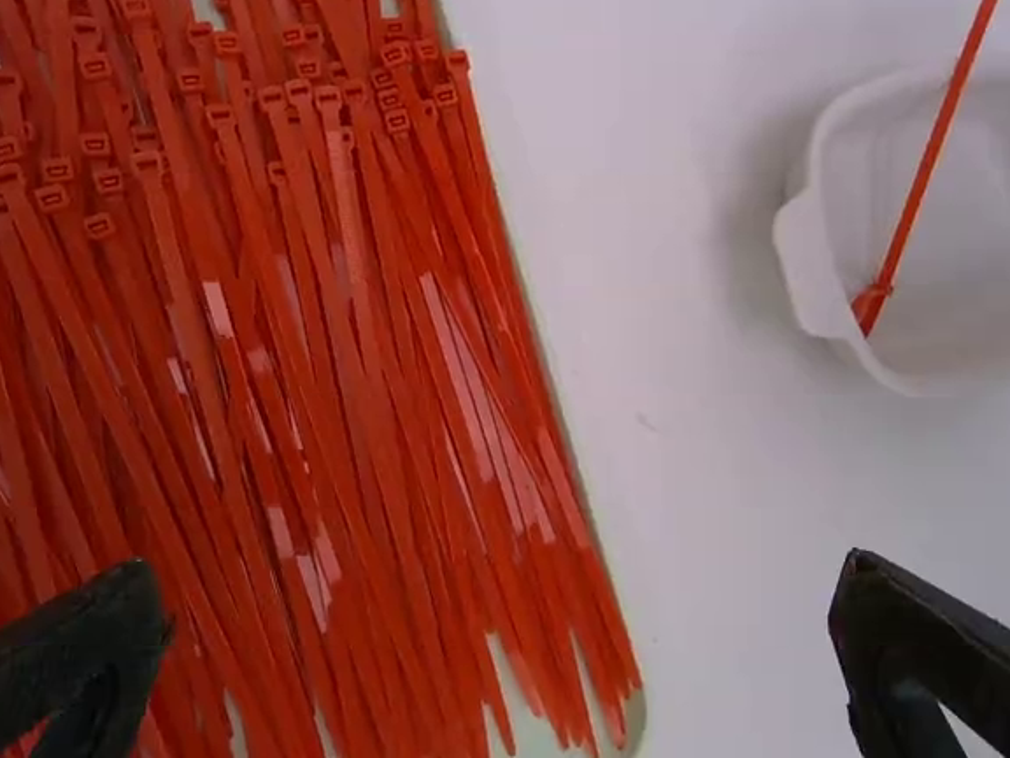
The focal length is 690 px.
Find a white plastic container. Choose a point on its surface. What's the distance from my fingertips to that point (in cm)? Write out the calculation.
Where the fingertips would meet: pixel (498, 592), depth ≈ 9.5 cm
White plastic container: pixel (958, 327), depth ≈ 35.4 cm
Forward = object depth - fingertip depth = 35.4 - 9.5 = 25.9 cm
Right of the fingertips ≈ 24.1 cm
Down from the fingertips ≈ -4.3 cm
Distance = √(forward² + right² + down²) = √(25.9² + 24.1² + (-4.3)²) = 35.6 cm
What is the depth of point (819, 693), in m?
0.317
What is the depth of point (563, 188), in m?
0.294
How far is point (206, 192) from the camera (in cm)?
23.7
